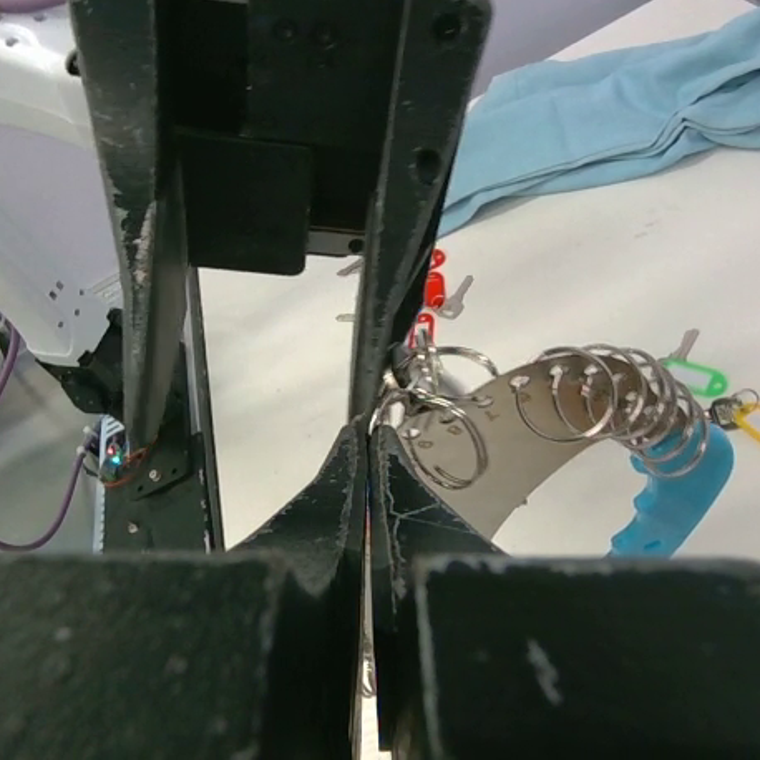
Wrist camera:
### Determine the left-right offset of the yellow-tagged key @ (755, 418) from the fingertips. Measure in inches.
Around 10.2in right.

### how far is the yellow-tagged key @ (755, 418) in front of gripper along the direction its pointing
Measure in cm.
16.5cm along the approach axis.

